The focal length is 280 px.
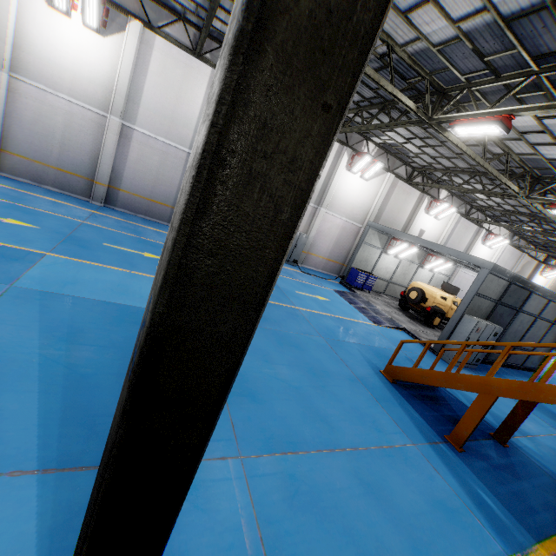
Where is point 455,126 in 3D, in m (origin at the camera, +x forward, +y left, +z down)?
(8.73, -5.58, -4.76)

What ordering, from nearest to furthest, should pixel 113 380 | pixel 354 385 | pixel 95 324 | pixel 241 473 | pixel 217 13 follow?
1. pixel 241 473
2. pixel 113 380
3. pixel 95 324
4. pixel 354 385
5. pixel 217 13

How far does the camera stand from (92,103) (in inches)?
484

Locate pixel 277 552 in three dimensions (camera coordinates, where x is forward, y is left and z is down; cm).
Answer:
(315, 0, 311)

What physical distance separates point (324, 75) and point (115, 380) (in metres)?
5.06

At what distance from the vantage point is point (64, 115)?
12109 millimetres

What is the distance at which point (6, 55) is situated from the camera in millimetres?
10695

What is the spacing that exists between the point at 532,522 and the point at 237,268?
25.7 feet

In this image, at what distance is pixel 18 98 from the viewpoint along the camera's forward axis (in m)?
11.4

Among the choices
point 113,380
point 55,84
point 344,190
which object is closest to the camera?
point 113,380

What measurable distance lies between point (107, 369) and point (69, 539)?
7.78ft

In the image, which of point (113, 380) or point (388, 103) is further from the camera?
point (388, 103)

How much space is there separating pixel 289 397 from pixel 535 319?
15.5m

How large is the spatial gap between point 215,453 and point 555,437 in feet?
38.0

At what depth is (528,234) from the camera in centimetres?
2525

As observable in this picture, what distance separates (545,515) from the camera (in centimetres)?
545

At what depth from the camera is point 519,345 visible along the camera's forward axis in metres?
5.84

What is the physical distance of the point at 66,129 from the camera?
12.3 meters

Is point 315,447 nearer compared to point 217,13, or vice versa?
point 315,447

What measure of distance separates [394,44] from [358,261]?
1190cm

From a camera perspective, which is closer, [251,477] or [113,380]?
[251,477]

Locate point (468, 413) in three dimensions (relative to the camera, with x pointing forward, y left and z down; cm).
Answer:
(636, -436, 311)

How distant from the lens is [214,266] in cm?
104
